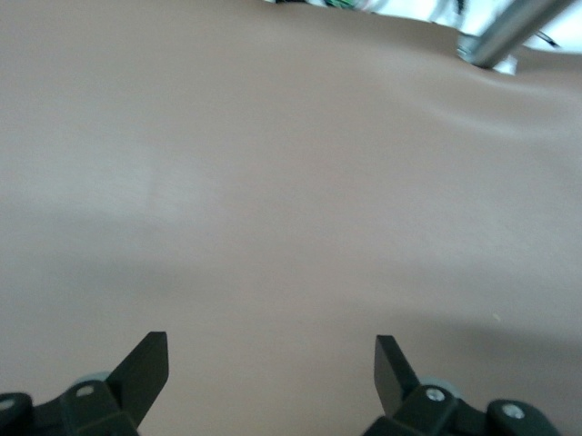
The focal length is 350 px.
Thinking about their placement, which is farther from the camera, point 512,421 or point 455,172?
point 455,172

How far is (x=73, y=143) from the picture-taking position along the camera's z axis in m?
0.476

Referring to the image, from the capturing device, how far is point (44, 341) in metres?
0.469

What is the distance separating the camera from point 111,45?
47.7cm

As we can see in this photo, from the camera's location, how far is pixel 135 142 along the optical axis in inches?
18.63

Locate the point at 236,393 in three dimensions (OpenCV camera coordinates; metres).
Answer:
(-0.075, 0.226, 0.460)

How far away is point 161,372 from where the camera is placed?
0.476ft

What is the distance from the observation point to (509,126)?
45.9 cm

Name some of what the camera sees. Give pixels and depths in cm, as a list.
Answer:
- metal frame post (506, 32): 40.4 cm

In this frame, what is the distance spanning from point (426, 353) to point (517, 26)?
1.320 ft

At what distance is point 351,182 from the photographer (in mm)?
464

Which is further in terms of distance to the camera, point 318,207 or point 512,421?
point 318,207

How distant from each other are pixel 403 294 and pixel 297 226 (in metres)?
0.164

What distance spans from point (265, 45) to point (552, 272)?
48.1 centimetres

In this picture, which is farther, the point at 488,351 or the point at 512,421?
the point at 488,351

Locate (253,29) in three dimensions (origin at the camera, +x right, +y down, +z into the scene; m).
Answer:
(-0.055, -0.259, 0.472)

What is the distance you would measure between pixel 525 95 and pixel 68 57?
616 millimetres

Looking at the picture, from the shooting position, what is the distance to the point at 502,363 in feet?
1.479
